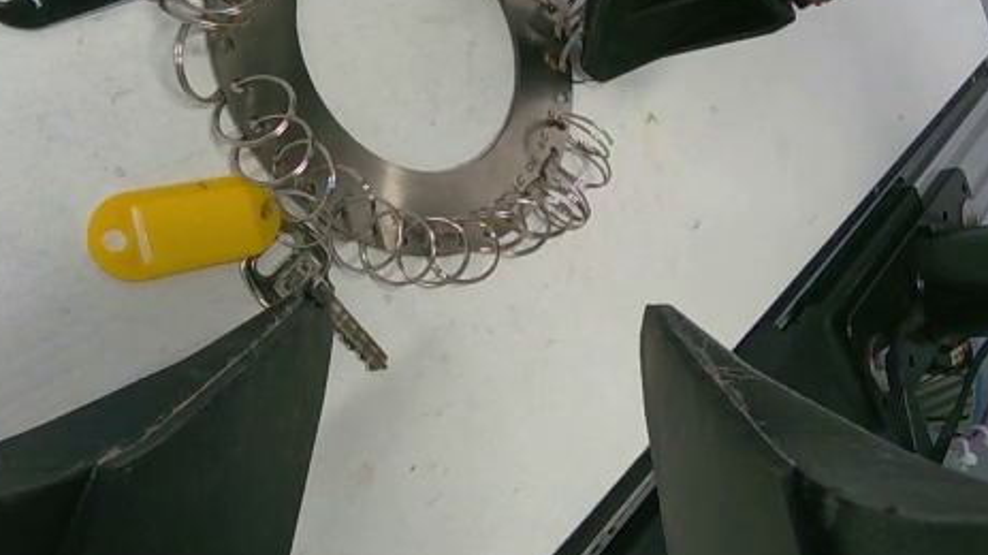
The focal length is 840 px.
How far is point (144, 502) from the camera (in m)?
0.078
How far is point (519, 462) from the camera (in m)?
0.279
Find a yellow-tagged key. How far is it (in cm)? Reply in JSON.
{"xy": [165, 231], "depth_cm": 20.4}
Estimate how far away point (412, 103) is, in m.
0.270
